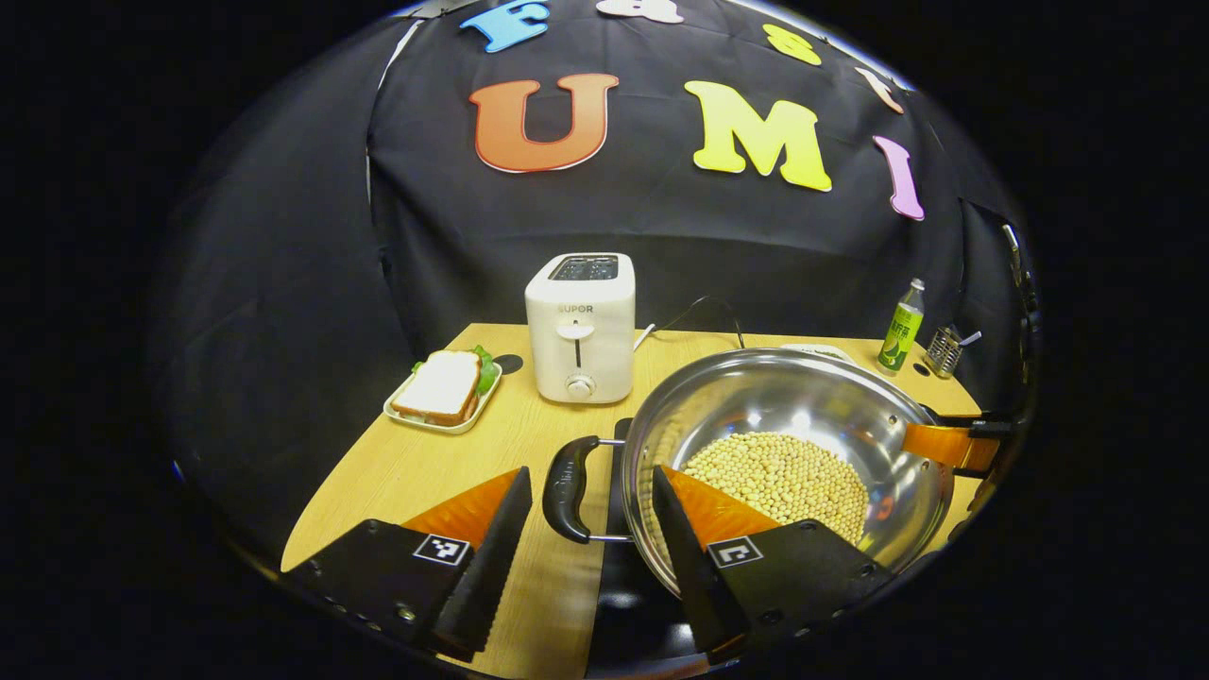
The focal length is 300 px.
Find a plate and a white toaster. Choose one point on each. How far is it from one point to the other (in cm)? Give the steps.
Plate: at (392, 414), depth ~ 28.6 cm
White toaster: at (581, 289), depth ~ 28.7 cm
Difference in the image plane ~ 27.4 cm
Depth difference = 28.7 - 28.6 = 0.1 cm
Total distance = sqrt(difference in the image plane**2 + depth difference**2) = sqrt(27.4**2 + 0.1**2) = 27.4 cm
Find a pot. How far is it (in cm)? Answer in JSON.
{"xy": [795, 393], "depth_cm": 23.4}
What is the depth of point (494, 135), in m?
0.428
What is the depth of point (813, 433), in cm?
21.9
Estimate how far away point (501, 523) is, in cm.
9.0
